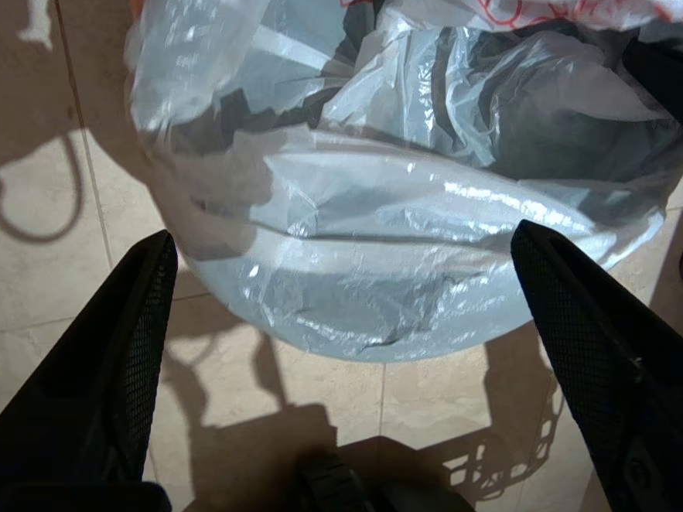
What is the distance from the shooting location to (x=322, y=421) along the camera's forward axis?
26.31 inches

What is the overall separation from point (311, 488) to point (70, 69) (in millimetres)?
524

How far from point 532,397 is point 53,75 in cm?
79.1

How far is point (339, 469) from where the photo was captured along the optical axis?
640mm

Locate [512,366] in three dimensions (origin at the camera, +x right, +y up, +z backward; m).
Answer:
(0.254, -0.166, -0.778)

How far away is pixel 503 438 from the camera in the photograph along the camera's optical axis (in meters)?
0.848

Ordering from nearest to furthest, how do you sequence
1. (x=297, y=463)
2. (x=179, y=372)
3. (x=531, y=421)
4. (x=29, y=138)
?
(x=29, y=138), (x=179, y=372), (x=297, y=463), (x=531, y=421)

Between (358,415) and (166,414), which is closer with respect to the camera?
(166,414)

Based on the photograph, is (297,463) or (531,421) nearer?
(297,463)

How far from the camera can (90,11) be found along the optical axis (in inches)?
15.46

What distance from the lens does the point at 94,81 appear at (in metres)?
0.413

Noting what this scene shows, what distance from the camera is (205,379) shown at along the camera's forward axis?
56.9cm

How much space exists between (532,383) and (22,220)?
2.430 ft

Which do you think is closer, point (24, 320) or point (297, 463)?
point (24, 320)

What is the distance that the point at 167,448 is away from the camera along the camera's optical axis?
586 mm

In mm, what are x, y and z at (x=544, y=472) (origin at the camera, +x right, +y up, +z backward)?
(367, -394, -939)

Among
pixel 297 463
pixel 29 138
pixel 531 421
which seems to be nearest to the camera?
pixel 29 138

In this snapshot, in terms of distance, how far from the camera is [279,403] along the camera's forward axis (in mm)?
627

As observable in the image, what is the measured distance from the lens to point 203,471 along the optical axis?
24.51 inches

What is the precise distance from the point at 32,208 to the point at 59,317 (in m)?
0.114

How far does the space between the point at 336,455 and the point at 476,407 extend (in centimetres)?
23.4

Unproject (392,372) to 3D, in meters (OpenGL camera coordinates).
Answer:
(0.066, -0.157, -0.683)

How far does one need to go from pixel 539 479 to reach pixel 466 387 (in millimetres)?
336
